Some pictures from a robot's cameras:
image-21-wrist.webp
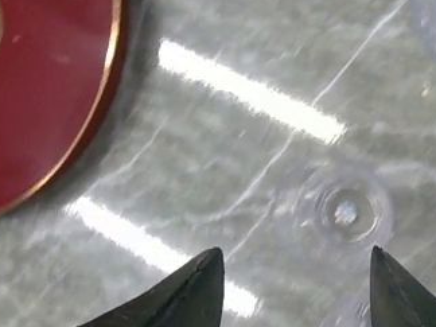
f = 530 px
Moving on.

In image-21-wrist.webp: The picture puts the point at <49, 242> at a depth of 0.417 m.
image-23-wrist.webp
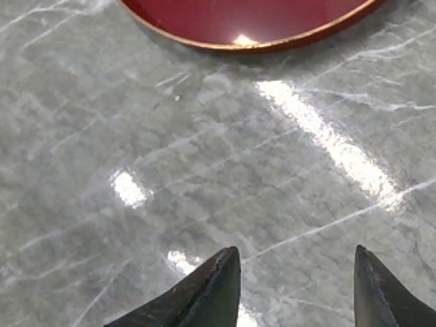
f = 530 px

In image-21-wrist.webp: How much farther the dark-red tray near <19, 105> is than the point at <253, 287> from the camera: 0.078 m.
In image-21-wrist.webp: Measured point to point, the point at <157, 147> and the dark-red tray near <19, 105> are 0.117 m apart.
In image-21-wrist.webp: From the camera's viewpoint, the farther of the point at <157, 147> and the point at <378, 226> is the point at <157, 147>.
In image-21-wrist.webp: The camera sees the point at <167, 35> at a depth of 0.385 m.
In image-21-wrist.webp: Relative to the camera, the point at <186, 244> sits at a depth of 0.371 m.
